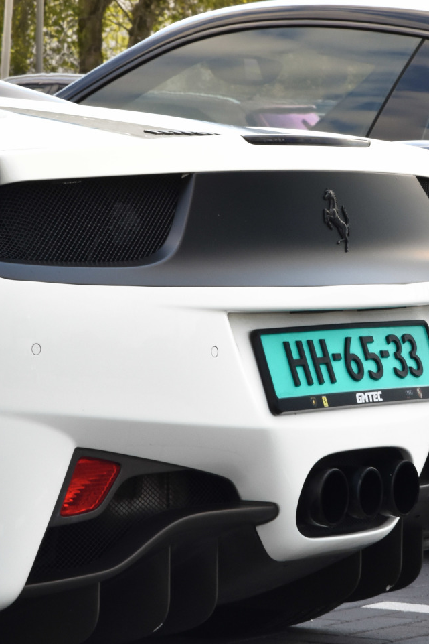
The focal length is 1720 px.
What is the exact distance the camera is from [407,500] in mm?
3450

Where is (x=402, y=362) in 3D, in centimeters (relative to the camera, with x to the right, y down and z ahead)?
(38, 8, 347)

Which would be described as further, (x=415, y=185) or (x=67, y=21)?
(x=67, y=21)

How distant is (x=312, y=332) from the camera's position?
10.9 ft

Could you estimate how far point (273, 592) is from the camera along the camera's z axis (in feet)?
13.2

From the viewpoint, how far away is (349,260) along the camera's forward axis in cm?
342

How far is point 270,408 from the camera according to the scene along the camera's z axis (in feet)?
10.4

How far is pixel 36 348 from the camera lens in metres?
2.92

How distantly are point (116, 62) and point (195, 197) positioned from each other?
2708mm

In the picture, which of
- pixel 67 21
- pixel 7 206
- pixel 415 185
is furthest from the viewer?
pixel 67 21

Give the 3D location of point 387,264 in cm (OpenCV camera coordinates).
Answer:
(35, -12, 349)

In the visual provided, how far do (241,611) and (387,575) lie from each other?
1.61ft

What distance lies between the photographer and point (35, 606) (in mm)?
3165

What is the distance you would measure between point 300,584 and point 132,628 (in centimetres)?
73

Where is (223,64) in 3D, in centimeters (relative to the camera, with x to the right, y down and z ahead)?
(3, -84, 562)

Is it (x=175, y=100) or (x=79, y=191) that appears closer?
(x=79, y=191)

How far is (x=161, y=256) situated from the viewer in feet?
10.3

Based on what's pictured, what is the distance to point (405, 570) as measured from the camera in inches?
151

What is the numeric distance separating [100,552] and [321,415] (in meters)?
0.49

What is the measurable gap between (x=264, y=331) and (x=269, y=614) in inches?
42.8

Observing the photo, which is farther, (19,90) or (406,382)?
(19,90)

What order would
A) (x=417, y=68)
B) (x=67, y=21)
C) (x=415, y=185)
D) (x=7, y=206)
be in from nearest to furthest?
(x=7, y=206) → (x=415, y=185) → (x=417, y=68) → (x=67, y=21)

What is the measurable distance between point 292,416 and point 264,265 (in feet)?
0.95
